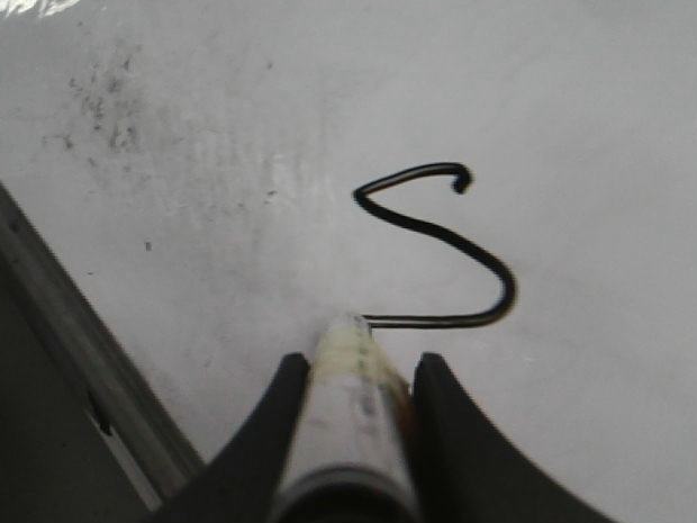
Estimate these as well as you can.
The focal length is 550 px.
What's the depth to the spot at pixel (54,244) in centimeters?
23.9 cm.
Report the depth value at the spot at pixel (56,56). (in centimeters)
25.3 cm.
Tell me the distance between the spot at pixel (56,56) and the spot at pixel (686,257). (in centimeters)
26.4 cm.
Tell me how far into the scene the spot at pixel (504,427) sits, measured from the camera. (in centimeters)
16.4 cm.
